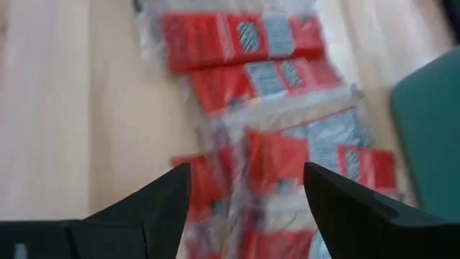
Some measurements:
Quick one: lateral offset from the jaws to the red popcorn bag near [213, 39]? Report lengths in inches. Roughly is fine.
About 1 in left, I think.
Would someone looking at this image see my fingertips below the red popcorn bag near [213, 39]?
Yes.
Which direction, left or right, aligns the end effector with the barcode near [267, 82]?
Right, no doubt.
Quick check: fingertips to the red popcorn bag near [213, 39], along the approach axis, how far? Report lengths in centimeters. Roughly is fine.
Estimated 10 cm.
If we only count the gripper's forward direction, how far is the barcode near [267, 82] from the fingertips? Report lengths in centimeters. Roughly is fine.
Approx. 10 cm.
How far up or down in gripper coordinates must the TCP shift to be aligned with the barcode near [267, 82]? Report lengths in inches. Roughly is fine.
It's 1 in up in the gripper's frame.
